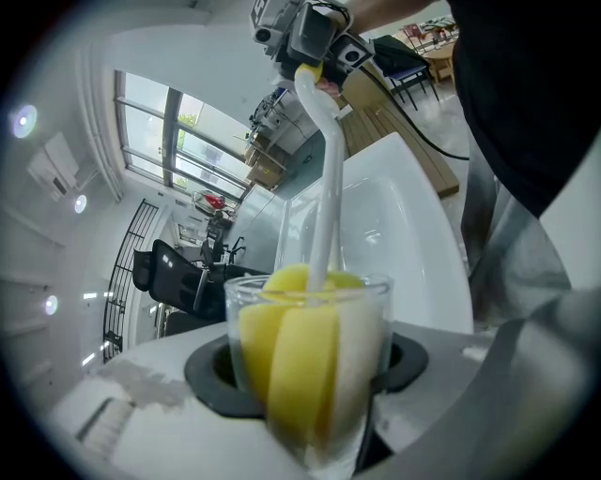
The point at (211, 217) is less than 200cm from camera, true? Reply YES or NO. NO
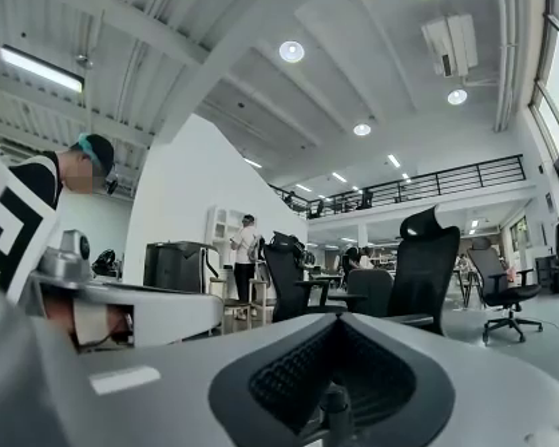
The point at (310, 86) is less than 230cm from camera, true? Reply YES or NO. NO
